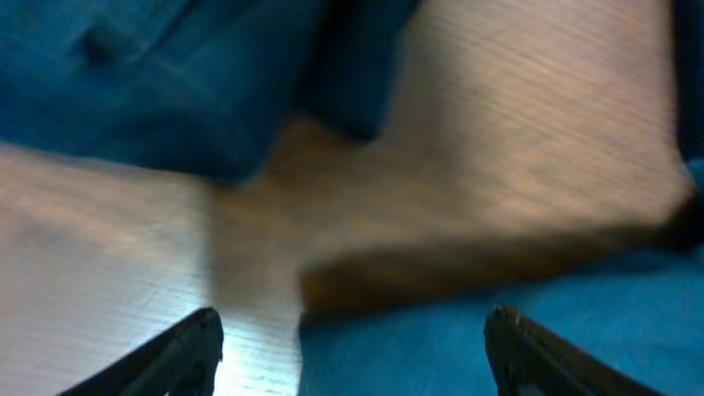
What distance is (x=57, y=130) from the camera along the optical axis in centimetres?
10.9

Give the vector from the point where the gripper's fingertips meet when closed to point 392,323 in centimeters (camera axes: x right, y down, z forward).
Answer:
(1.7, 2.0, 5.8)

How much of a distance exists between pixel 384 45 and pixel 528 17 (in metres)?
0.10

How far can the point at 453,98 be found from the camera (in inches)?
6.36

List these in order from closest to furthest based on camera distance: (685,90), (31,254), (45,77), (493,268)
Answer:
(45,77) < (31,254) < (493,268) < (685,90)

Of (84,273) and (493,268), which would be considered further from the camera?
(493,268)

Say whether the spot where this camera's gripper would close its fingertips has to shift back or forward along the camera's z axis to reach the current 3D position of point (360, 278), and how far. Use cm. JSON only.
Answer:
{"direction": "forward", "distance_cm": 5.8}

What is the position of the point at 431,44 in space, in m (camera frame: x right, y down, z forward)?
(0.034, -0.069, 0.159)

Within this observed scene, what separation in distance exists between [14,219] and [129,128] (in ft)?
0.20

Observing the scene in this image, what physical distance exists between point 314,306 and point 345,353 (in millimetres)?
23

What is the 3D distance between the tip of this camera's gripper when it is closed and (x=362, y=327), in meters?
0.06

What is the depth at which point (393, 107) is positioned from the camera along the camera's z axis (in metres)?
0.16

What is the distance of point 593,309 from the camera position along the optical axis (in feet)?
0.55

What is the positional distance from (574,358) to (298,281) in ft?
0.34

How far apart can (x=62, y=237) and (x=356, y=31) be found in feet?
0.42

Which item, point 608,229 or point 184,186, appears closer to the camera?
point 184,186

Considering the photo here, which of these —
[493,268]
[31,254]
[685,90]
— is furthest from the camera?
[685,90]

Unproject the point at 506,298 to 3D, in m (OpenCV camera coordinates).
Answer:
(0.070, 0.046, 0.164)

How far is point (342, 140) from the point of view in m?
0.15

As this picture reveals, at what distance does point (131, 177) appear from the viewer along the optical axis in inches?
5.32

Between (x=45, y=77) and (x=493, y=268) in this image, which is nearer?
(x=45, y=77)

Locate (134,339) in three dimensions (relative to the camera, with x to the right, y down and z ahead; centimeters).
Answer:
(-8.5, 5.4, 13.6)

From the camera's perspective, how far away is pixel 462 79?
16.2 centimetres

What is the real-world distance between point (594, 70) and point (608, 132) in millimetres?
32

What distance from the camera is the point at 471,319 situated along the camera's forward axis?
0.518 feet

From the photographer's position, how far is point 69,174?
0.13 m

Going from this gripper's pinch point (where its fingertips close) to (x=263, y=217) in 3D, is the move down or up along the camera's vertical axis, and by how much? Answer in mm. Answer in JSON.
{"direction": "up", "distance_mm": 26}
